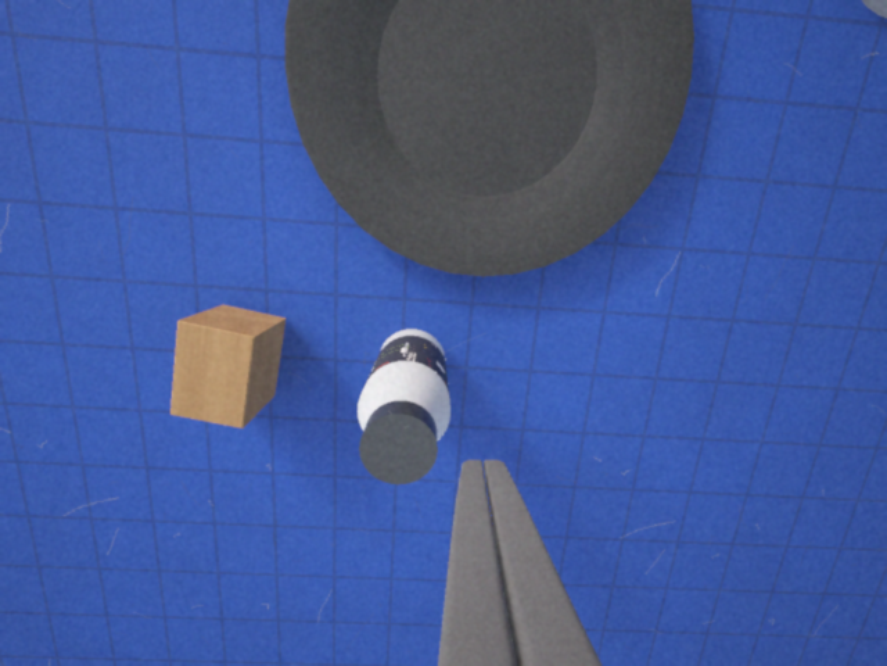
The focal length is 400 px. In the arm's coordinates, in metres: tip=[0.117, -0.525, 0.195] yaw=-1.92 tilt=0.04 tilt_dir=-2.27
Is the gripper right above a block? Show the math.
Block: pixel (226, 365)
Spot straight below the gripper: (454, 334)
Offset right in the image ≈ -0.121 m
Offset up in the image ≈ -0.004 m
Image right, in the arm's axes = (cos(yaw), sin(yaw)) = (cos(-1.92), sin(-1.92)) = (-0.342, -0.940)
Image up, in the arm's axes = (-sin(yaw), cos(yaw)) = (0.940, -0.342)
Move = offset right * image right + offset up * image up = -0.121 * (-0.342, -0.940) + (-0.004) * (0.940, -0.342) = (0.038, 0.115) m
New position = tip + move = (0.117, -0.525) + (0.038, 0.115) = (0.155, -0.410) m
Length of the move = sqrt(0.038^2 + 0.115^2) = 0.121 m
Lined up (within 0.02 m)? 0.121 >= 0.02, so no
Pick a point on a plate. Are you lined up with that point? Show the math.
Plate: pixel (488, 118)
Spot straight below the gripper: (454, 334)
Offset right in the image ≈ 0.018 m
Offset up in the image ≈ 0.124 m
Image right, in the arm's axes = (cos(yaw), sin(yaw)) = (cos(-1.92), sin(-1.92)) = (-0.342, -0.940)
Image up, in the arm's axes = (-sin(yaw), cos(yaw)) = (0.940, -0.342)
Move = offset right * image right + offset up * image up = 0.018 * (-0.342, -0.940) + 0.124 * (0.940, -0.342) = (0.110, -0.059) m
New position = tip + move = (0.117, -0.525) + (0.110, -0.059) = (0.227, -0.584) m
Length of the move = sqrt(0.110^2 + (-0.059)^2) = 0.125 m
Lined up (within 0.02 m)? 0.125 >= 0.02, so no
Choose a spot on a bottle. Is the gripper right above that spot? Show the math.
Bottle: pixel (404, 408)
Spot straight below the gripper: (454, 334)
Offset right in the image ≈ -0.026 m
Offset up in the image ≈ -0.003 m
Image right, in the arm's axes = (cos(yaw), sin(yaw)) = (cos(-1.92), sin(-1.92)) = (-0.342, -0.940)
Image up, in the arm's axes = (-sin(yaw), cos(yaw)) = (0.940, -0.342)
Move = offset right * image right + offset up * image up = -0.026 * (-0.342, -0.940) + (-0.003) * (0.940, -0.342) = (0.006, 0.025) m
New position = tip + move = (0.117, -0.525) + (0.006, 0.025) = (0.123, -0.500) m
Length of the move = sqrt(0.006^2 + 0.025^2) = 0.026 m
Lined up (within 0.02 m)? 0.026 >= 0.02, so no
